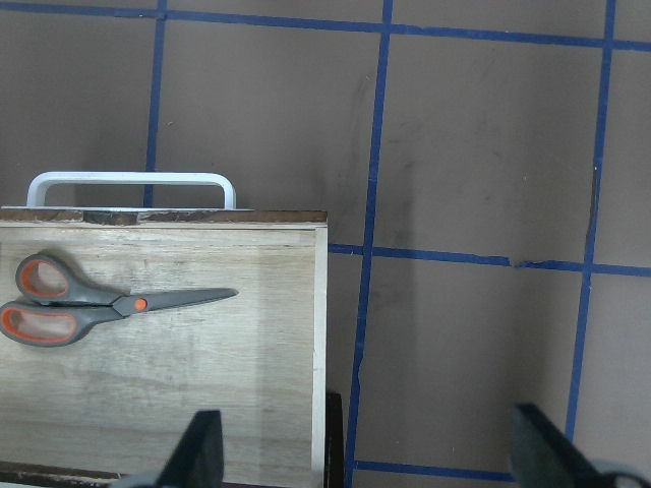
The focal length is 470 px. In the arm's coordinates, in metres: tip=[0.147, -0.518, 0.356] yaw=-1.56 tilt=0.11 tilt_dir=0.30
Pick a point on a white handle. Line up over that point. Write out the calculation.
White handle: at (39, 185)
Where the gripper would land: (350, 300)
Gap right in the image ≈ -0.256 m
Gap up in the image ≈ 0.113 m
Image right, in the arm's axes = (cos(yaw), sin(yaw)) = (cos(-1.56), sin(-1.56)) = (0.011, -1.000)
Image up, in the arm's axes = (-sin(yaw), cos(yaw)) = (1.000, 0.011)
Move = gap right × image right + gap up × image up = -0.256 × (0.011, -1.000) + 0.113 × (1.000, 0.011) = (0.110, 0.257) m
Goal = tip + move = (0.147, -0.518) + (0.110, 0.257) = (0.257, -0.261) m
Length of the move = √(0.110² + 0.257²) = 0.280 m
Lined up before the move (within 0.02 m)? 0.280 ≥ 0.02, so no
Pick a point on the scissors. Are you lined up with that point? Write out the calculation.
Scissors: at (71, 307)
Where the gripper would land: (350, 300)
Gap right in the image ≈ -0.238 m
Gap up in the image ≈ 0.011 m
Image right, in the arm's axes = (cos(yaw), sin(yaw)) = (cos(-1.56), sin(-1.56)) = (0.011, -1.000)
Image up, in the arm's axes = (-sin(yaw), cos(yaw)) = (1.000, 0.011)
Move = gap right × image right + gap up × image up = -0.238 × (0.011, -1.000) + 0.011 × (1.000, 0.011) = (0.008, 0.238) m
Goal = tip + move = (0.147, -0.518) + (0.008, 0.238) = (0.155, -0.280) m
Length of the move = √(0.008² + 0.238²) = 0.238 m
Lined up (within 0.02 m)? 0.238 ≥ 0.02, so no
